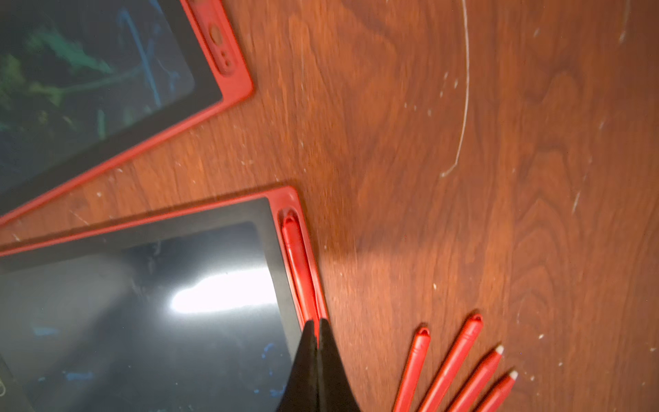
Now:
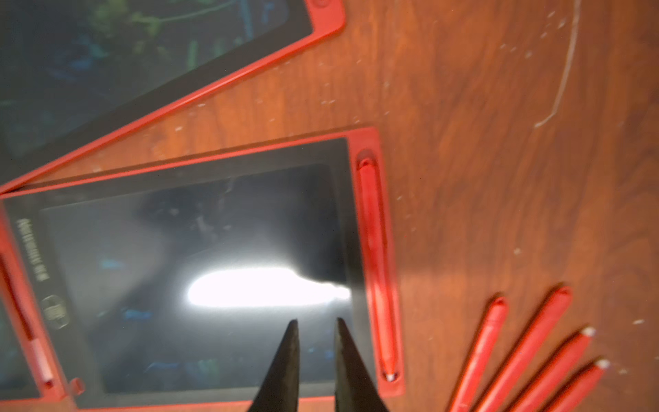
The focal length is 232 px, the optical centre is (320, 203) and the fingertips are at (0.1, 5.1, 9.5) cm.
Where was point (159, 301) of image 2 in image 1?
[100, 362]
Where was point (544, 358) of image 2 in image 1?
[466, 374]
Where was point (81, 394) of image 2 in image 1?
out of view
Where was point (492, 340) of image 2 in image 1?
[419, 366]
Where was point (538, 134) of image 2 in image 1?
[444, 183]
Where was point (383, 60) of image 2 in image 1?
[296, 121]
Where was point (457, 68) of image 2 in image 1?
[365, 126]
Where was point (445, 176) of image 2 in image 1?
[365, 225]
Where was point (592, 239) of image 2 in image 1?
[498, 270]
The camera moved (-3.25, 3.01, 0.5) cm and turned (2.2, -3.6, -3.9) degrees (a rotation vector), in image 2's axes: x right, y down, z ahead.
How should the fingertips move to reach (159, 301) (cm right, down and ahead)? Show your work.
In image 1: (100, 362)
Lens distortion: small, but non-square pixels can throw off triangulation
Depth ≈ 13.8 cm
Right of the camera ≈ -9.6 cm
Down from the camera ≈ 5.5 cm
Offset = (right, down, depth) − fingertips = (-9.6, 5.5, 13.8) − (0.1, 5.1, 9.5) = (-9.7, 0.4, 4.3) cm
Between the fingers? no
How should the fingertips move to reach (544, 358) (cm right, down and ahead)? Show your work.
In image 1: (466, 374)
Lens distortion: small
Corrected for the turn = (466, 374) rotated by (-2.2, 3.6, 3.9) degrees = (479, 407)
Disparity in x = 479 − 544 = -65 px
Pixels from centre = 479 − 320 = 159 px
Depth = (focal length × move right − pixels from centre × move ahead) ÷ disparity = (232 × (-3.25) − 159 × 0.5) ÷ (-65) = (-754 − 79.5) ÷ (-65) = -833.5 ÷ (-65) = 12.8 cm
Right of the camera ≈ 12.4 cm
Down from the camera ≈ 8.0 cm
Offset = (right, down, depth) − fingertips = (12.4, 8.0, 12.8) − (0.1, 5.1, 9.5) = (12.3, 2.9, 3.3) cm
Between the fingers? no
